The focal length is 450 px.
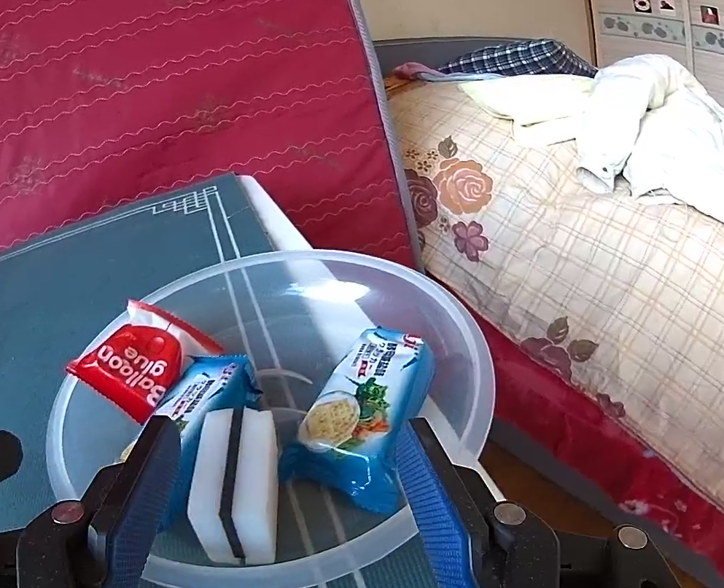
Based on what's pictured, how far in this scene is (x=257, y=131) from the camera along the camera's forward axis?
2.242 feet

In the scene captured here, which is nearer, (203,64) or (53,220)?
(53,220)

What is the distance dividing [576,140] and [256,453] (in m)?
0.909

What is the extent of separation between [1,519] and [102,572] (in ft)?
0.640

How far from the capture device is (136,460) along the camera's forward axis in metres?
0.085

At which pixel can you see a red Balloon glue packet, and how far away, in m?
(132,368), 0.218 m

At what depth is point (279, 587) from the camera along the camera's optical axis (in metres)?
0.120

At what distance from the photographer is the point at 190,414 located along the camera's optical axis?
0.191m

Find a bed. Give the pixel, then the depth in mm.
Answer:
[649,288], 658 mm

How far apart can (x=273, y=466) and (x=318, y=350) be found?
11.7cm

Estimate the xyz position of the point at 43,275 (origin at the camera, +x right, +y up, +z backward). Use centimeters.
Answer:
(-34.4, 2.4, -39.9)

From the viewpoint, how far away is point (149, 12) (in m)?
0.568

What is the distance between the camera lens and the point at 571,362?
74.8 centimetres

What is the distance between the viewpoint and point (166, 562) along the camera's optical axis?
123mm

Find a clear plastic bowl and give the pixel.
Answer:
(467, 324)

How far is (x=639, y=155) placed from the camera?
699 millimetres

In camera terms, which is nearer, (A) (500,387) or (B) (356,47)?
(B) (356,47)

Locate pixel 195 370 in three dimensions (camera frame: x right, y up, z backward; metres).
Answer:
(-0.090, -0.042, -0.230)

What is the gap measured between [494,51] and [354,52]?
53.3cm
